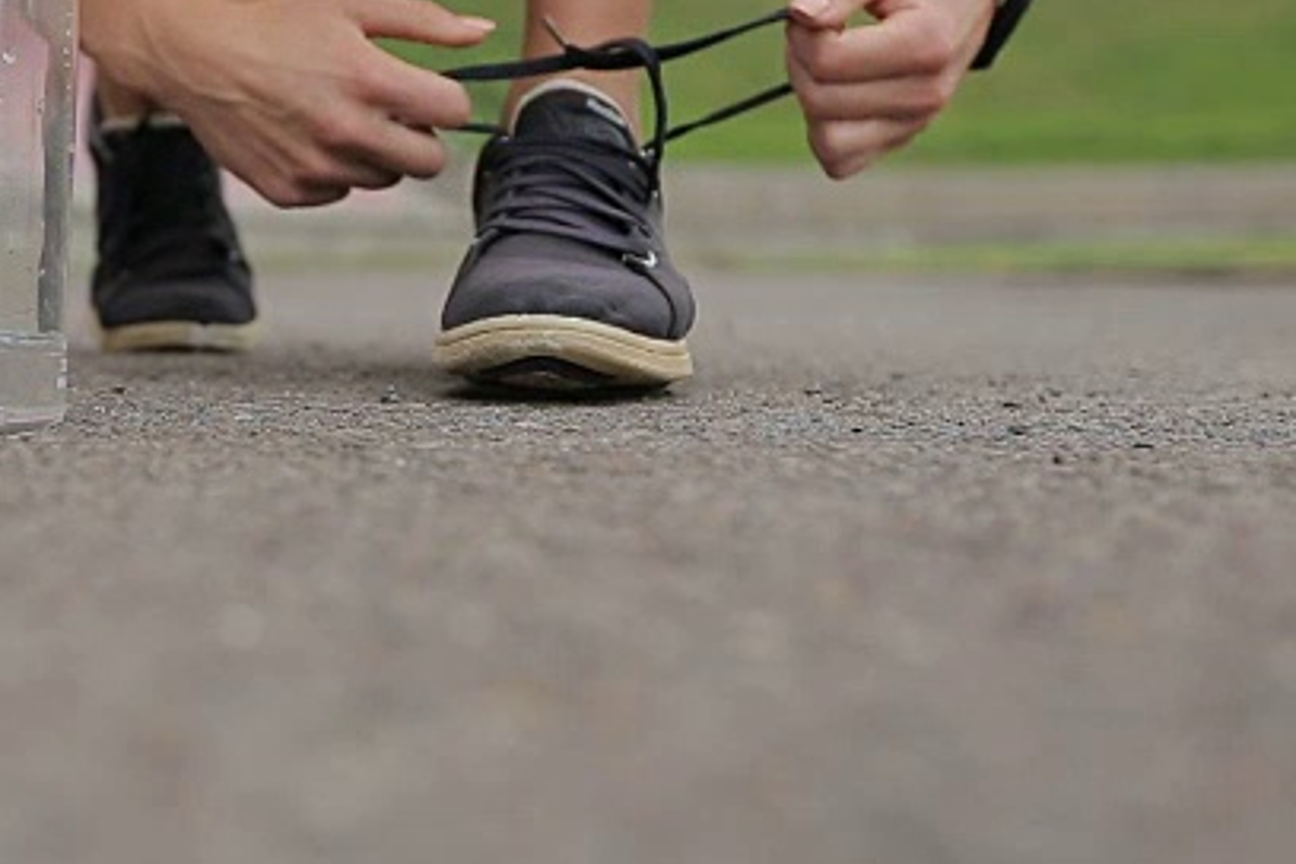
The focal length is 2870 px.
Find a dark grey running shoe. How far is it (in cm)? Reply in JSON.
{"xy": [567, 258], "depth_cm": 106.4}
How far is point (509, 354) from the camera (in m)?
1.049
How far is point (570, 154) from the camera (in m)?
1.092
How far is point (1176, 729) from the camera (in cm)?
65.3
